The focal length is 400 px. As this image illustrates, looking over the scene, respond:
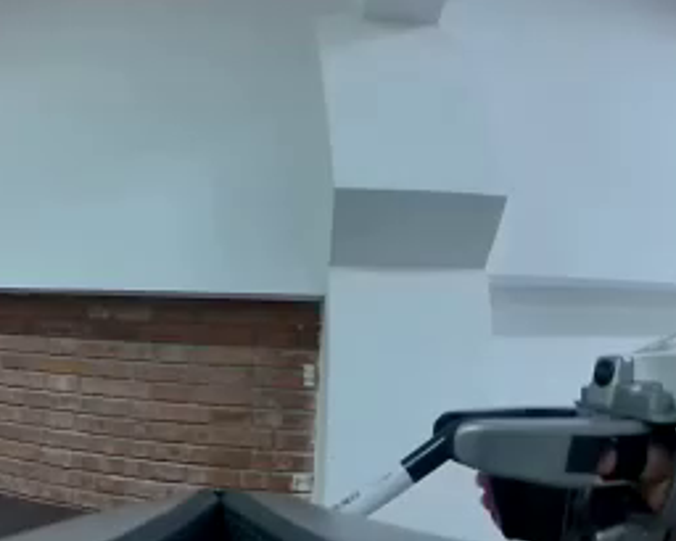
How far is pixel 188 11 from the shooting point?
3.946ft

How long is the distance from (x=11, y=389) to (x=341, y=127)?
123.7cm

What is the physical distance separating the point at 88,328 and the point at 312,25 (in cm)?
123.7

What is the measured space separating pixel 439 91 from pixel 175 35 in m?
0.868

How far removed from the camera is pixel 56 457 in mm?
915

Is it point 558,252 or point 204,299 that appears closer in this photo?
point 204,299

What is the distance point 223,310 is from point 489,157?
2.641ft

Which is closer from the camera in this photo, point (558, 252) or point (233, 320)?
point (233, 320)

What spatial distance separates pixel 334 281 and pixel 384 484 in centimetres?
76.9

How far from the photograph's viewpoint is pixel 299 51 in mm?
1216

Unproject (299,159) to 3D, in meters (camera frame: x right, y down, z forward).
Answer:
(-0.099, -0.314, 1.118)

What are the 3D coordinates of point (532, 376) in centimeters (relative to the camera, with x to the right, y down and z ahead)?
(57.0, 29.2, 115.0)

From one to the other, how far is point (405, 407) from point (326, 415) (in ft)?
0.618

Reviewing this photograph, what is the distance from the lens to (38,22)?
111.8 cm

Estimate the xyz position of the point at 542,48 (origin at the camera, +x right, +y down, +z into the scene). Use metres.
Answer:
(0.786, -0.798, 1.396)

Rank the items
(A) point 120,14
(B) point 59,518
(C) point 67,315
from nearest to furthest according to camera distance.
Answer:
(B) point 59,518
(C) point 67,315
(A) point 120,14

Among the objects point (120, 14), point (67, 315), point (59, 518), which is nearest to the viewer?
point (59, 518)

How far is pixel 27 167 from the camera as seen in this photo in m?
0.976

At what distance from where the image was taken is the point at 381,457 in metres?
0.906

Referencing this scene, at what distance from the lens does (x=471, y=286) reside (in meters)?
1.046

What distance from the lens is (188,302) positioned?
109.9 centimetres

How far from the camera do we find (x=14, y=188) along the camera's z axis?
0.953 m

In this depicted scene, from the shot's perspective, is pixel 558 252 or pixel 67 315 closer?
pixel 67 315
